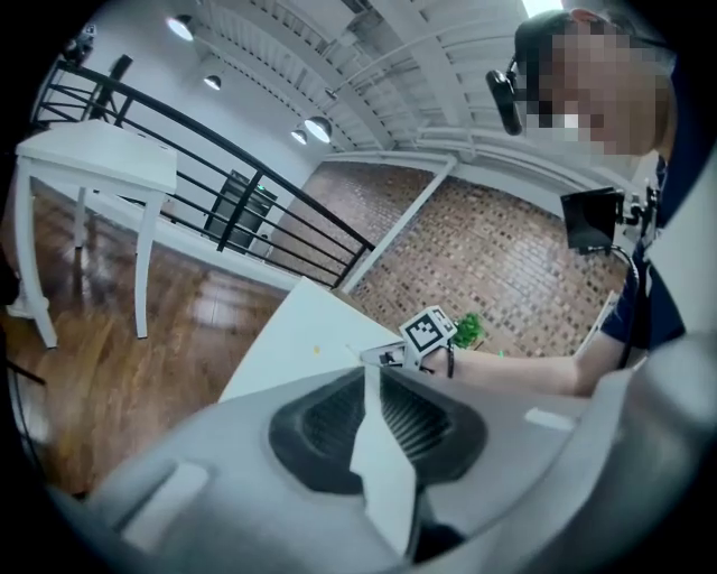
distance camera to pixel (384,138):
2.6 metres.
pixel (412,331) distance to camera:
0.3 metres.
lens-to-pixel (324,256) distance:
3.0 metres.
pixel (282,195) z distance from camera:
5.3 metres.
pixel (415,358)-to-pixel (441,241) depth gap:
1.4 metres.
lens-to-pixel (348,228) distance:
1.8 metres.
